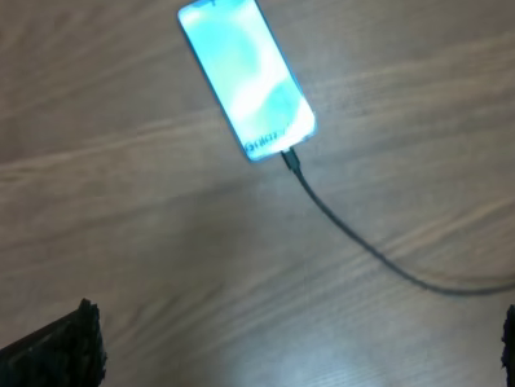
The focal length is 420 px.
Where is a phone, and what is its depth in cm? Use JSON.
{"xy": [255, 86], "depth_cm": 40.0}
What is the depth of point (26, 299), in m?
0.39
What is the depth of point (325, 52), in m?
0.41
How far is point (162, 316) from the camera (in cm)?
40.4
